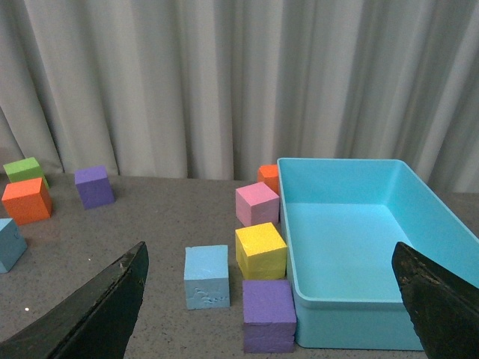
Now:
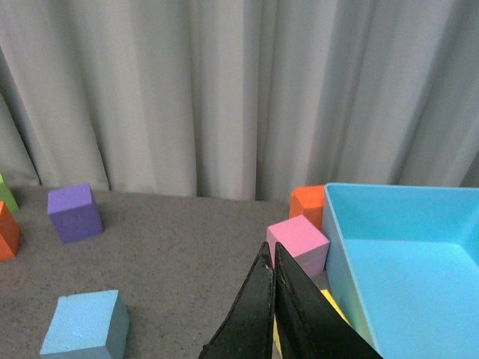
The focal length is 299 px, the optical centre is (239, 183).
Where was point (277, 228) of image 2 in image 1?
[242, 189]
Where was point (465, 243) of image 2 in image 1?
[389, 204]
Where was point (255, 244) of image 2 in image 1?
[230, 207]
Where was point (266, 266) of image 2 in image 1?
on the gripper
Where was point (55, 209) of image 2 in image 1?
[80, 181]
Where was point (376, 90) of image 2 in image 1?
[320, 91]
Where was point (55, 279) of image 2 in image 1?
[81, 230]
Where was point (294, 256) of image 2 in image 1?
[251, 205]
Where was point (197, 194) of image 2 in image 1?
[188, 177]
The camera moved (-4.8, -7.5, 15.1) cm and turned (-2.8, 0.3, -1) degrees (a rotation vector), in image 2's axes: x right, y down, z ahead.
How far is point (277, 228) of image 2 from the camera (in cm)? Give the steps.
Match in image 1: (242, 189)
Lens distortion: small
Corrected for the turn = (242, 189) rotated by (2.8, -0.3, 1) degrees = (240, 174)
Parallax in y = 174 - 228 = -54 px
Pixels from centre = 174 - 183 = -9 px
Depth = (focal length * move down - pixels from centre * move ahead) / parallax = (299 * (-7.5) - (-9) * 15.1) / (-54) = (-2242.5 - (-135.9)) / (-54) = -2106.6 / (-54) = 39.0 cm
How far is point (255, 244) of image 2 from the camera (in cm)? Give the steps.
Match in image 1: (230, 207)
Lens distortion: small
Corrected for the turn = (230, 207) rotated by (2.8, -0.3, 1) degrees = (228, 192)
Parallax in y = 192 - 244 = -52 px
Pixels from centre = 192 - 183 = 9 px
Depth = (focal length * move down - pixels from centre * move ahead) / parallax = (299 * (-7.5) - 9 * 15.1) / (-52) = (-2242.5 - 135.9) / (-52) = -2378.4 / (-52) = 45.7 cm
